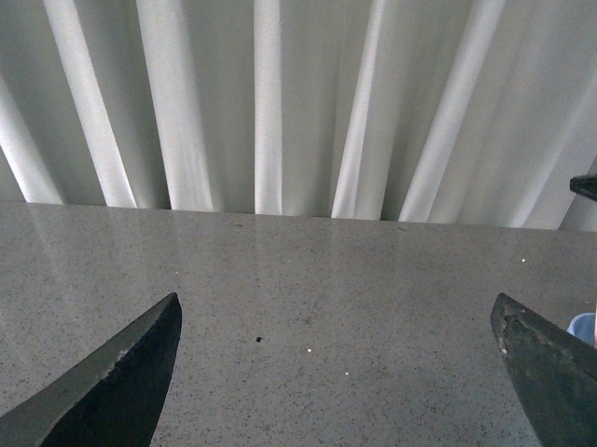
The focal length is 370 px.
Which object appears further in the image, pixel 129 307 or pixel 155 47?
pixel 155 47

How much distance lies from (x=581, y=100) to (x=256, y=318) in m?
0.54

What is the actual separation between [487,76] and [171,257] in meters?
0.52

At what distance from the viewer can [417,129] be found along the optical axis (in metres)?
0.59

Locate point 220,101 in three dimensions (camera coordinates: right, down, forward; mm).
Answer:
(-119, -196, 569)

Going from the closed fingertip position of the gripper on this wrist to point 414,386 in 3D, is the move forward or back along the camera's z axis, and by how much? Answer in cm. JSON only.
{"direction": "forward", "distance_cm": 27.6}

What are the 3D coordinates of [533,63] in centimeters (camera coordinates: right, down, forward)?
(32.5, -23.0, 51.1)

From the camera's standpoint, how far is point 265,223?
0.64 metres

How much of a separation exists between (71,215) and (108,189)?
7.9cm

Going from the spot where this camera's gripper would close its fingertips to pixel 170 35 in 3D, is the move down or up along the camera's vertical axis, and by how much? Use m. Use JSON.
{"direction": "up", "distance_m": 0.278}

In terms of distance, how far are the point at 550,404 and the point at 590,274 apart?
1.956 feet

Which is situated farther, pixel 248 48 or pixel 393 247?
pixel 393 247

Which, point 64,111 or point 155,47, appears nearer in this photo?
point 155,47

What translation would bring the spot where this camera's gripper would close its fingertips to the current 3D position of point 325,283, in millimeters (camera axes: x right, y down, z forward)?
(27, 53, 409)

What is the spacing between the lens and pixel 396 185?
64.6cm

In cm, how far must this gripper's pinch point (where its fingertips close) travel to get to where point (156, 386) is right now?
4.7

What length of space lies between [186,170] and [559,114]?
58.0 centimetres

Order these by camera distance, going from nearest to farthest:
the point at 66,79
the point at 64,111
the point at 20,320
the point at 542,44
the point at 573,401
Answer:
the point at 573,401
the point at 20,320
the point at 542,44
the point at 66,79
the point at 64,111

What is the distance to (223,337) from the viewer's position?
0.42 meters

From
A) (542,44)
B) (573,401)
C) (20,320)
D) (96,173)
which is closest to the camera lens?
(573,401)

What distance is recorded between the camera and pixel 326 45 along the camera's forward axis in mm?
519

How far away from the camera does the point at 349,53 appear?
52.8 centimetres

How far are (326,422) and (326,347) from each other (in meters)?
0.09

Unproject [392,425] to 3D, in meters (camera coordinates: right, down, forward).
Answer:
(0.087, 0.182, 0.343)

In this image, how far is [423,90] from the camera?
0.56m

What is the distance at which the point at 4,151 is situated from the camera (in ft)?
2.03

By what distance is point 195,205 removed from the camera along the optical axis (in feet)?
2.18
